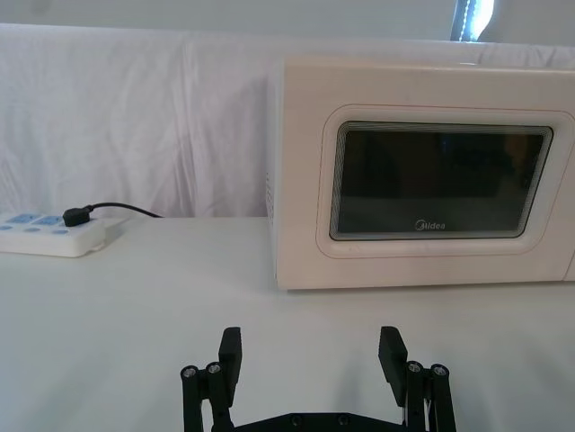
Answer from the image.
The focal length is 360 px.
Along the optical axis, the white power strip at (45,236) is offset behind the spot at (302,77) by 166mm.
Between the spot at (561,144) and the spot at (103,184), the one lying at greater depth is the spot at (103,184).
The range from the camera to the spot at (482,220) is 396mm.
